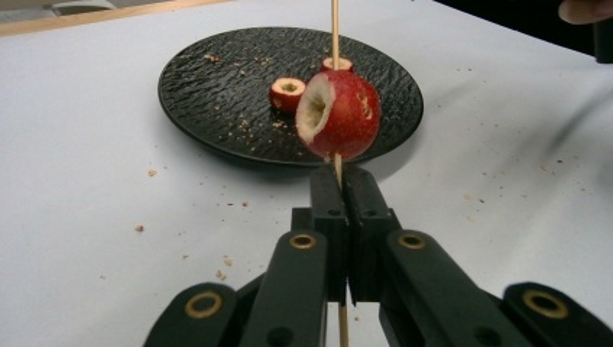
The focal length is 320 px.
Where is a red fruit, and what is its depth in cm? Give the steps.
Position in the image: (339, 112)
Edge pixels: (338, 71), (338, 152)
Apparent size = 152 - 71 = 81 px
True size ≈ 2.3 cm
Distance = focal length · true size / apparent size = 320 · 2.3 / 81 = 9.1 cm
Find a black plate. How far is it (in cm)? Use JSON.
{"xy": [217, 77], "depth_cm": 26.3}
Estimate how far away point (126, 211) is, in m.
0.178
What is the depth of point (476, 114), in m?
0.285
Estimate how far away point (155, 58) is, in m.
0.303
